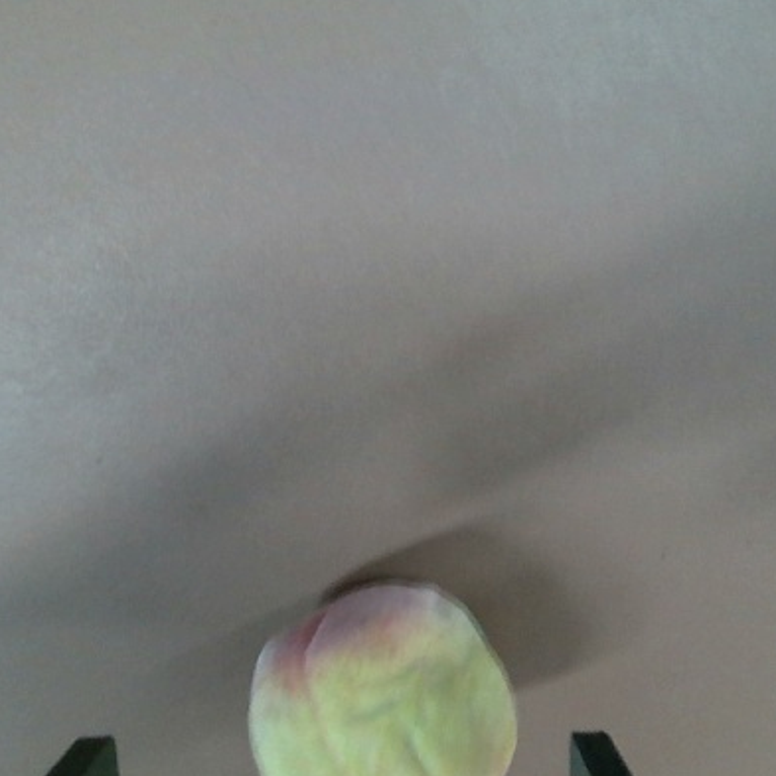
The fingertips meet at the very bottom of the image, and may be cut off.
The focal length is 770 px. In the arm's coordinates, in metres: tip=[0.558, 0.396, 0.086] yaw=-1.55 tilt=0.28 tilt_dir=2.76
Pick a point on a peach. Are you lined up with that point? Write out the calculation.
Peach: at (384, 723)
Where the gripper would land: (376, 612)
Offset right in the image ≈ 0.004 m
Offset up in the image ≈ -0.021 m
Image right, in the arm's axes = (cos(yaw), sin(yaw)) = (cos(-1.55), sin(-1.55)) = (0.021, -1.000)
Image up, in the arm's axes = (-sin(yaw), cos(yaw)) = (1.000, 0.021)
Move = offset right × image right + offset up × image up = 0.004 × (0.021, -1.000) + (-0.021) × (1.000, 0.021) = (-0.021, -0.004) m
Target = tip + move = (0.558, 0.396) + (-0.021, -0.004) = (0.537, 0.392) m
Length of the move = √((-0.021)² + (-0.004)²) = 0.021 m
Lined up (within 0.02 m)? 0.021 ≥ 0.02, so no
